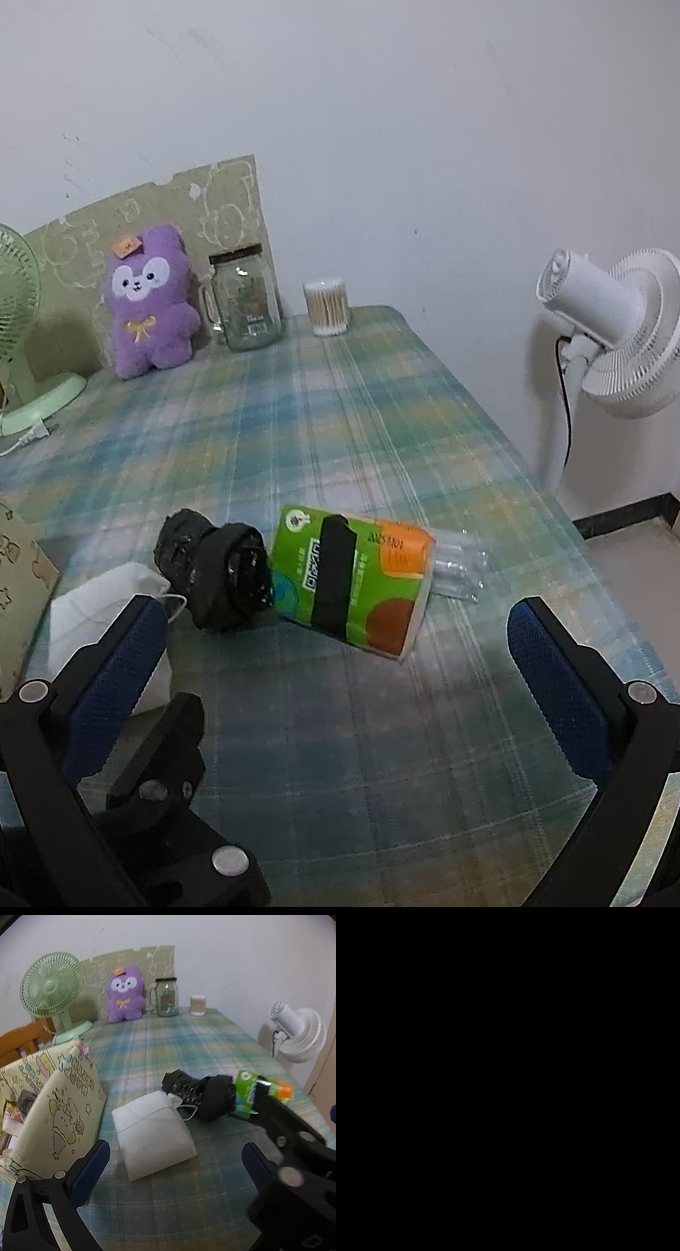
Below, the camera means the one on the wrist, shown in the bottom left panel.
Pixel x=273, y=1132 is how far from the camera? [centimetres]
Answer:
Roughly 6.3 centimetres from the viewpoint.
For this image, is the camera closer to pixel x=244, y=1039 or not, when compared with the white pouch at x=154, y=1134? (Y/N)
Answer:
N
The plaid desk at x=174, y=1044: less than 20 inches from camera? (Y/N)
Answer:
Y
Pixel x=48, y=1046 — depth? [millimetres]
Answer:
The depth is 451 millimetres.
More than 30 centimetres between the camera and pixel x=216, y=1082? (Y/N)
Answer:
N
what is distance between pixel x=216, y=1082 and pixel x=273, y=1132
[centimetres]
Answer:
About 10.2 centimetres.
